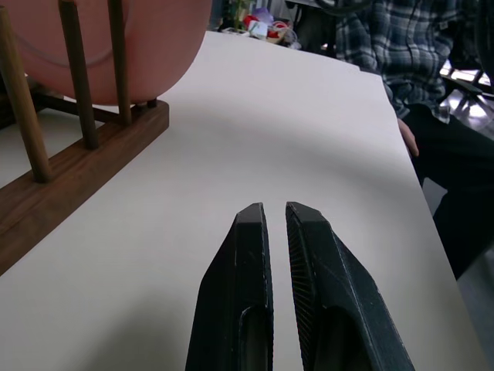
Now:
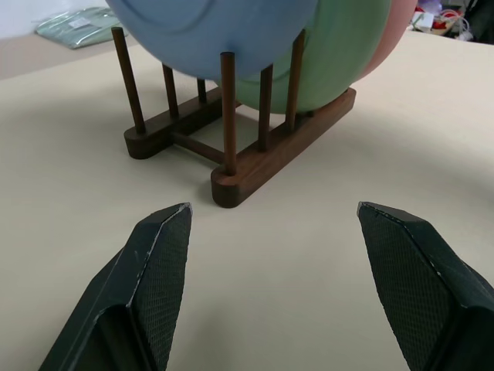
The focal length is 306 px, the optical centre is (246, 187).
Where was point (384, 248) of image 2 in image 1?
on the gripper
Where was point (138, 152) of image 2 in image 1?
out of view
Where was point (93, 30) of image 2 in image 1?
out of view
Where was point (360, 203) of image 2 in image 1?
on the gripper
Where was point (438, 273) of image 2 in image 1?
on the gripper
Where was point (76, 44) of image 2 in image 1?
out of view
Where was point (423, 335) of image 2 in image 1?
on the gripper
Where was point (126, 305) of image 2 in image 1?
on the gripper
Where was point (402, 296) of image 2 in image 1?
on the gripper
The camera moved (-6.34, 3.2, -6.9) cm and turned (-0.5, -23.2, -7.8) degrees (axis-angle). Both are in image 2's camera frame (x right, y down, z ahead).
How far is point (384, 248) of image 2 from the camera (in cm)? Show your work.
Same point in image 1: it moves with the camera, so can't triangulate
Depth by eye ≈ 8.6 cm
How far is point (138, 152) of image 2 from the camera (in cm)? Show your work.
Same point in image 1: out of view, so can't triangulate
Depth by eye ≈ 24.9 cm
